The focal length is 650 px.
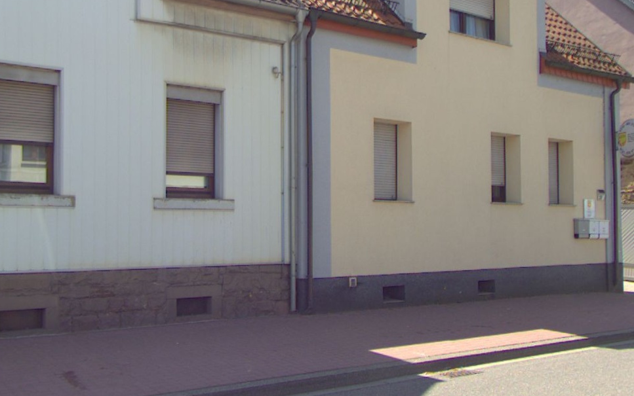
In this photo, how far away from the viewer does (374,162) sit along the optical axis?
11701mm

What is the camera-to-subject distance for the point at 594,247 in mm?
15588

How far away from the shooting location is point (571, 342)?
884 cm

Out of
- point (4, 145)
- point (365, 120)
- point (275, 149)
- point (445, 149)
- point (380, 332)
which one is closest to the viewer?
point (4, 145)

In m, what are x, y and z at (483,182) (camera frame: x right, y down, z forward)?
(3.09, -0.29, 13.05)

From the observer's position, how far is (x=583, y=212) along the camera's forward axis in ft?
50.2

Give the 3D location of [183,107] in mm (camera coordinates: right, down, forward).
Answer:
(-1933, -1268, 9207)

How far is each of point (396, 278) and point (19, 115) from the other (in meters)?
6.71

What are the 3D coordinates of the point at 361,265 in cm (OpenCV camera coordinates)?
(69, 107, 1091)

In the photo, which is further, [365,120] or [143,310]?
[365,120]

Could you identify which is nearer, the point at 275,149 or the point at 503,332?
the point at 503,332

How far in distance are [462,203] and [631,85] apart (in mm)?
9621

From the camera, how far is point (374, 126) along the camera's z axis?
11.7 meters

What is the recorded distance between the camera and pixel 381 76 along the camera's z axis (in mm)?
11297

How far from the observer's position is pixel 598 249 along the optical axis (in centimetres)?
1565

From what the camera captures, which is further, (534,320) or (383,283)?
(383,283)

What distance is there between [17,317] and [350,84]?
6.27 metres

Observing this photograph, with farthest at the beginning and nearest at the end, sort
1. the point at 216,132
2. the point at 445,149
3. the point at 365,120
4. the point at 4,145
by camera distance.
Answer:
the point at 445,149
the point at 365,120
the point at 216,132
the point at 4,145

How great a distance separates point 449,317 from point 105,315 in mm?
5036

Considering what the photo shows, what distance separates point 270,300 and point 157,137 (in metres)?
2.99

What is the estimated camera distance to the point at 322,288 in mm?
10340

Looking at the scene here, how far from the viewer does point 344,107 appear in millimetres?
10769

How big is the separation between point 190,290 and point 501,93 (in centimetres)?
771
